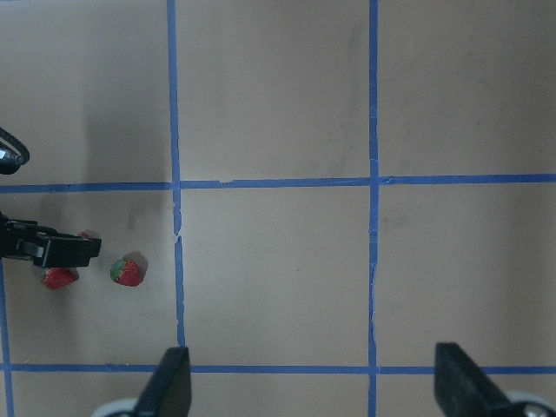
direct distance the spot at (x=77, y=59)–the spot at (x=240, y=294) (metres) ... 0.352
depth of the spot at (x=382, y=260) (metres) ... 0.493
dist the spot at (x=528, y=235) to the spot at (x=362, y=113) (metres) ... 0.248
